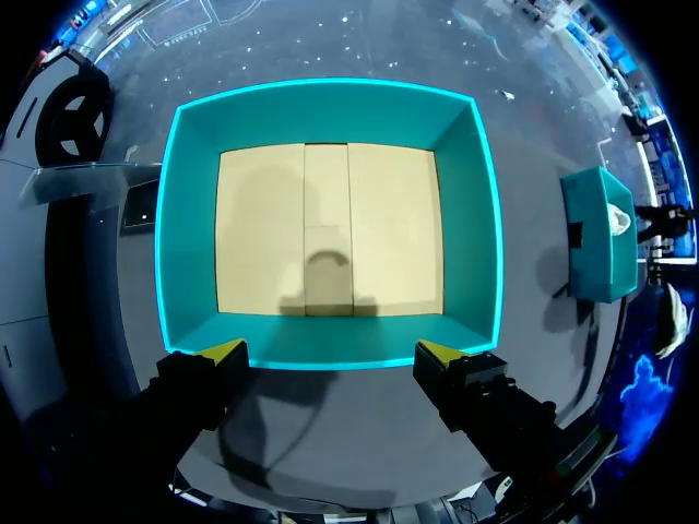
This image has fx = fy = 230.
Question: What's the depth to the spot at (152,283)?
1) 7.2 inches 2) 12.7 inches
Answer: 2)

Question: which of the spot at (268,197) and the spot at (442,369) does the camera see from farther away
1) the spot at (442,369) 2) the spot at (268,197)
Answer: 2)

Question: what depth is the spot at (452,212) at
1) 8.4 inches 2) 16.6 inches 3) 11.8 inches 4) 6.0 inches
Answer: 3)

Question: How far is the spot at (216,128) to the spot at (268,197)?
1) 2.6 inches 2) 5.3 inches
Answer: 2)

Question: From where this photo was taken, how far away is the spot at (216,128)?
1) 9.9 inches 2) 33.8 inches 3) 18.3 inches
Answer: 1)

